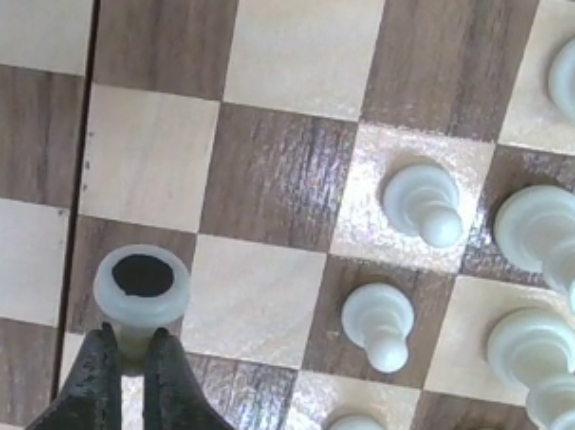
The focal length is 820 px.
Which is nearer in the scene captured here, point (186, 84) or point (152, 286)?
point (152, 286)

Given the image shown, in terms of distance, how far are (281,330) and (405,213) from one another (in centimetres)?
4.1

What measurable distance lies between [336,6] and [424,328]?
7.7 cm

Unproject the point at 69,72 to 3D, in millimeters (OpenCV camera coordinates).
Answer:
(-47, -31, 174)

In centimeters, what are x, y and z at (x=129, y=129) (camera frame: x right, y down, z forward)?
(-3.5, -1.9, 17.9)

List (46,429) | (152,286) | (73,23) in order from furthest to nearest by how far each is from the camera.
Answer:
(73,23) → (152,286) → (46,429)

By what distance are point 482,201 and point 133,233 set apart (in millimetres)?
78

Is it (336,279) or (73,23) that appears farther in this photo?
(336,279)

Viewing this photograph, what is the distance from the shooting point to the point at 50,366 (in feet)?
0.646

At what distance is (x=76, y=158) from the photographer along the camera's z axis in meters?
0.181

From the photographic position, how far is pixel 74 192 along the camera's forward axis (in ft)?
0.602

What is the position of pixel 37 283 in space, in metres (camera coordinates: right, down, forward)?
(-0.060, 0.016, 0.190)

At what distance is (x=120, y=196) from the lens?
0.184 meters

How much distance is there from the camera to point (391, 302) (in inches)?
7.45

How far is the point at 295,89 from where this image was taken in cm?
17.9

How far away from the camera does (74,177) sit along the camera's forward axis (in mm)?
182

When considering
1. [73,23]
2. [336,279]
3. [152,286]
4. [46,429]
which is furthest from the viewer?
[336,279]

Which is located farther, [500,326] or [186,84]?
[500,326]

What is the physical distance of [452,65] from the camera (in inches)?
7.07

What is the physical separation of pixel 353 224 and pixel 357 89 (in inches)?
1.19

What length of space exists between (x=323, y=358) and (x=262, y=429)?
0.025 metres

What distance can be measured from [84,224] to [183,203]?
2.4cm

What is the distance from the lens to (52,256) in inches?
7.39
